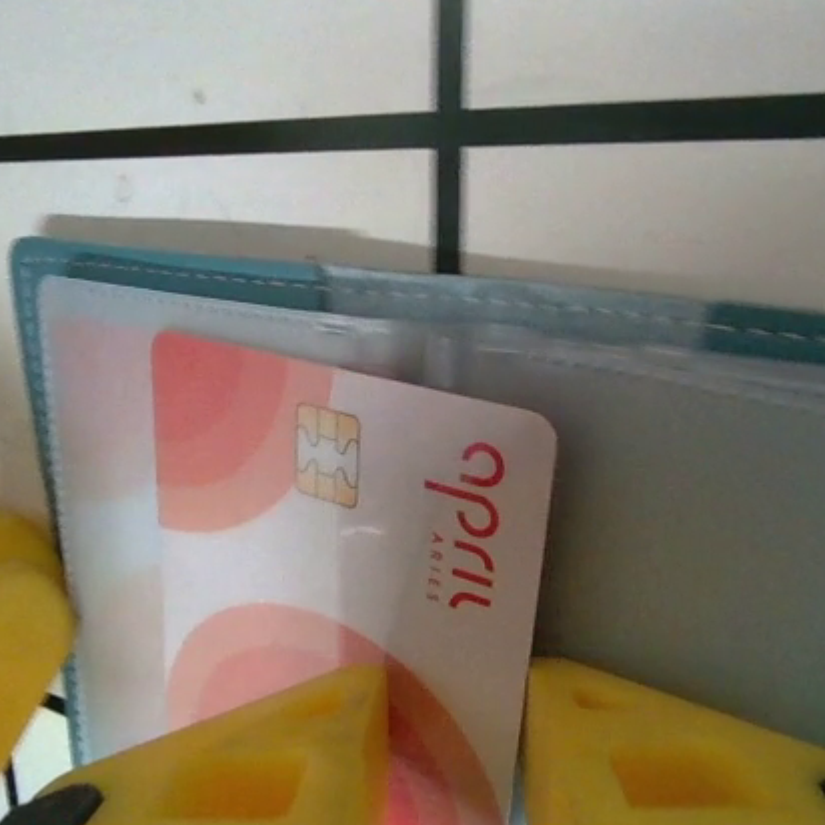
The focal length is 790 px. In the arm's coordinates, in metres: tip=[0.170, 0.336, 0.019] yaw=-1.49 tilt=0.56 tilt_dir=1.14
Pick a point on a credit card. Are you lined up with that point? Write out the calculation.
Credit card: pixel (337, 527)
Where the gripper would land: (453, 706)
Offset right in the image ≈ -0.012 m
Offset up in the image ≈ 0.021 m
Image right, in the arm's axes = (cos(yaw), sin(yaw)) = (cos(-1.49), sin(-1.49)) = (0.081, -0.997)
Image up, in the arm's axes = (-sin(yaw), cos(yaw)) = (0.997, 0.081)
Move = offset right × image right + offset up × image up = -0.012 × (0.081, -0.997) + 0.021 × (0.997, 0.081) = (0.020, 0.014) m
New position = tip + move = (0.170, 0.336) + (0.020, 0.014) = (0.190, 0.350) m
Length of the move = √(0.020² + 0.014²) = 0.024 m
Lined up (within 0.02 m)? 0.024 ≥ 0.02, so no
